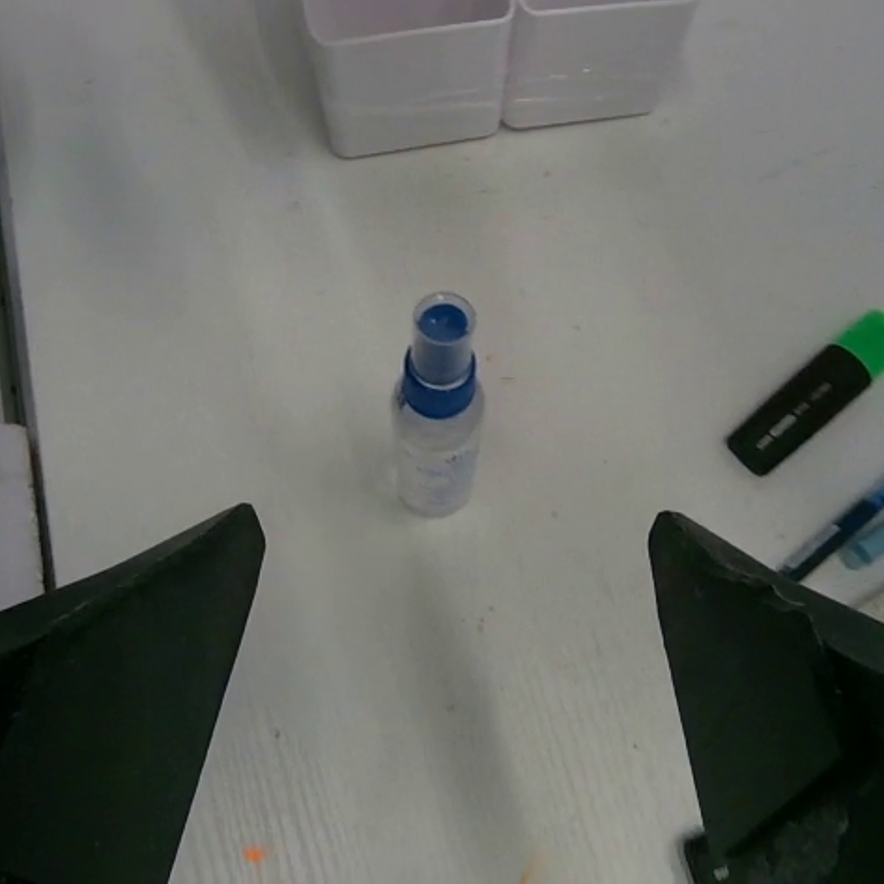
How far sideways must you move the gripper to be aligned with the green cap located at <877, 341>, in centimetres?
It comes to 19.0 centimetres to the right.
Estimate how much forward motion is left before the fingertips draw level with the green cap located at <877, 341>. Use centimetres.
I'd say 17.5 centimetres.
